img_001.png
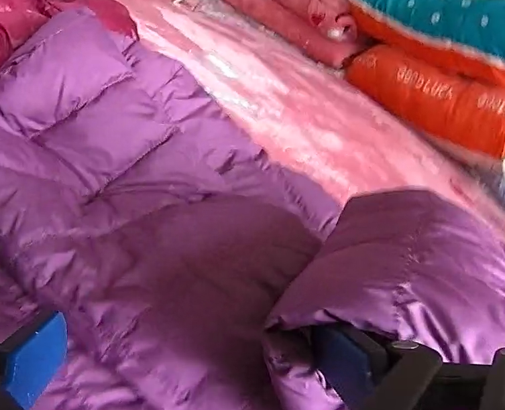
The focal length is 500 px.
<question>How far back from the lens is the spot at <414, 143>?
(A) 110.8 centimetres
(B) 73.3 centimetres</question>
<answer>(A)</answer>
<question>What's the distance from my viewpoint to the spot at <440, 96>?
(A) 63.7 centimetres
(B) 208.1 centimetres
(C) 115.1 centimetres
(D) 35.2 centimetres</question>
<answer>(C)</answer>
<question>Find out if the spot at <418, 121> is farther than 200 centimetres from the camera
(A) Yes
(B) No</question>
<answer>(B)</answer>
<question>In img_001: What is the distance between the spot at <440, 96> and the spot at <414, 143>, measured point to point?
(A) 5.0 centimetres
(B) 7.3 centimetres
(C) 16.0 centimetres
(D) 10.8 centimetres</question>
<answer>(C)</answer>
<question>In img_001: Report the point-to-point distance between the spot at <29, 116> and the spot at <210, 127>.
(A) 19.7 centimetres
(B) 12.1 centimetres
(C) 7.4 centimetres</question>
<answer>(B)</answer>
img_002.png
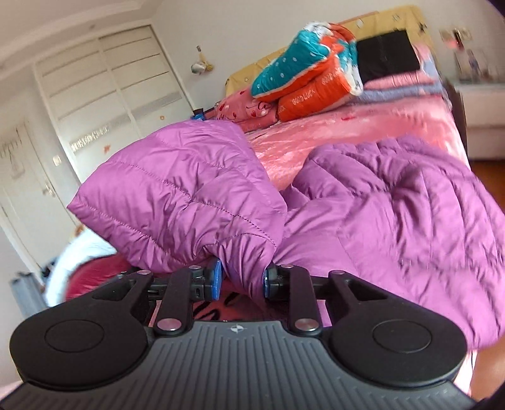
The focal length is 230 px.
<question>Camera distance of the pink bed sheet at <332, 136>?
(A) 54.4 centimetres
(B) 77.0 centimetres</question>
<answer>(B)</answer>
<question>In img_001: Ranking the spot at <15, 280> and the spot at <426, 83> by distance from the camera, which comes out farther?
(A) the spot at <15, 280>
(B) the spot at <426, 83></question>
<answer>(B)</answer>
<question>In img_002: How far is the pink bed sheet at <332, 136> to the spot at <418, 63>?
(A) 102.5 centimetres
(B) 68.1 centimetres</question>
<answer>(B)</answer>
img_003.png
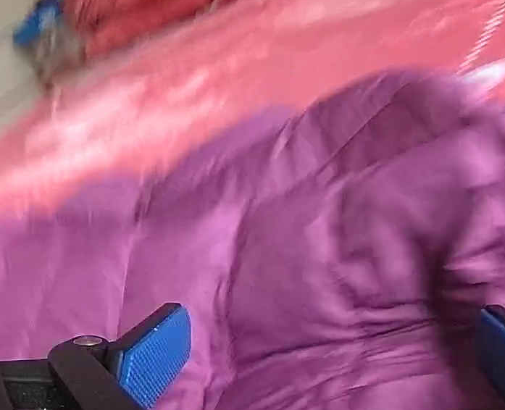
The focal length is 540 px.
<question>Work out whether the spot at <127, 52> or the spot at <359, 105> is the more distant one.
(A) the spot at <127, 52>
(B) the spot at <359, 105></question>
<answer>(A)</answer>
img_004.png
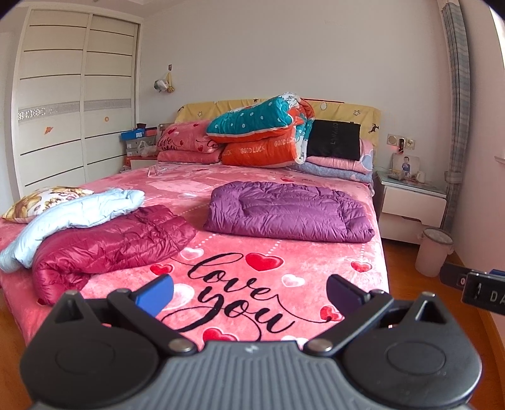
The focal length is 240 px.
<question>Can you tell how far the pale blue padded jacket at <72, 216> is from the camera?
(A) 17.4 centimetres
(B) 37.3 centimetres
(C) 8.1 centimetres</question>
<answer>(B)</answer>
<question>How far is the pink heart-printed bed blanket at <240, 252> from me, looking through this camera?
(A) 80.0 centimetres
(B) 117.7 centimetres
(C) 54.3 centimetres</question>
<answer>(C)</answer>
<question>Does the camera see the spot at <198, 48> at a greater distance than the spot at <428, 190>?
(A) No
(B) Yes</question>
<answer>(B)</answer>
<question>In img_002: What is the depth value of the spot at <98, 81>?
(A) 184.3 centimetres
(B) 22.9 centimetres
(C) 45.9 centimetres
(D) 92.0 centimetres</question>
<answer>(A)</answer>
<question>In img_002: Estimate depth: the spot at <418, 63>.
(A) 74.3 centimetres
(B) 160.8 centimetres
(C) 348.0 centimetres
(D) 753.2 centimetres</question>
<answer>(A)</answer>
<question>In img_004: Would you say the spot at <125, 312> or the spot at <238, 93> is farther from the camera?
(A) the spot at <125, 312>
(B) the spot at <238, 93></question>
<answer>(B)</answer>
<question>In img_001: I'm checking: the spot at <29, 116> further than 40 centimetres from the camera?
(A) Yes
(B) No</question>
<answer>(B)</answer>
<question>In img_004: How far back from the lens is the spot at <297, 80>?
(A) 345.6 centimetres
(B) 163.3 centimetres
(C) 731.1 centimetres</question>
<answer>(B)</answer>
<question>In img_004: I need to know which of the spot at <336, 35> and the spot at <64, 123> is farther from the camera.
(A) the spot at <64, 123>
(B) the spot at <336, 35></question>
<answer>(A)</answer>
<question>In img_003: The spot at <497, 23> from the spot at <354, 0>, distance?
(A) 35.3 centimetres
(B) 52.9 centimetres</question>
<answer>(A)</answer>
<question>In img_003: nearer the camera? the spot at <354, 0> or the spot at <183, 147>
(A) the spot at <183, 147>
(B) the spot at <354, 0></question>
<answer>(A)</answer>
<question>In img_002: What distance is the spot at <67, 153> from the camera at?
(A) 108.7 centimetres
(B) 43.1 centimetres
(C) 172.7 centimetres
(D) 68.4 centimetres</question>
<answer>(C)</answer>
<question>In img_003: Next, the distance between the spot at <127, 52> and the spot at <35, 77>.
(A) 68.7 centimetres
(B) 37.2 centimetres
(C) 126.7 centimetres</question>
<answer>(C)</answer>
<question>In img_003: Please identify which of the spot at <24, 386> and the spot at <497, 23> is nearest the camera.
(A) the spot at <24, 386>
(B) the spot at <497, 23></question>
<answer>(A)</answer>
